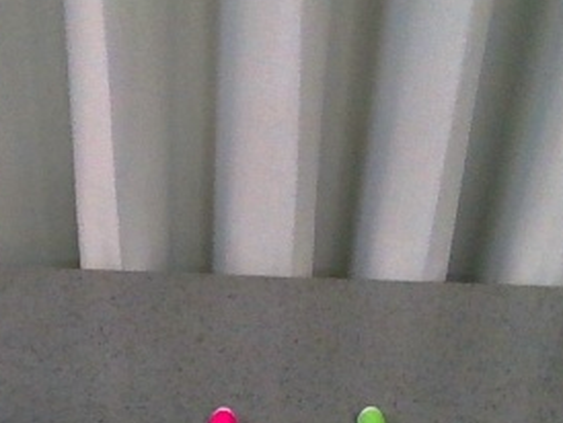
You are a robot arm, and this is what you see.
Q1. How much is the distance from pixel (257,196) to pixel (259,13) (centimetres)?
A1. My estimate is 13.9 centimetres.

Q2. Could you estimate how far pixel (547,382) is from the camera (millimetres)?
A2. Maybe 555 millimetres.

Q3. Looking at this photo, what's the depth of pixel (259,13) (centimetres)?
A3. Somewhere near 55.3 centimetres.

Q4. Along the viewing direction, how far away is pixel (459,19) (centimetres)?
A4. 55.4 centimetres from the camera.

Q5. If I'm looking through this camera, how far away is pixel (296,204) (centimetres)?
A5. It's about 62.5 centimetres away.

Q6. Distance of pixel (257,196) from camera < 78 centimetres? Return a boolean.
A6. True

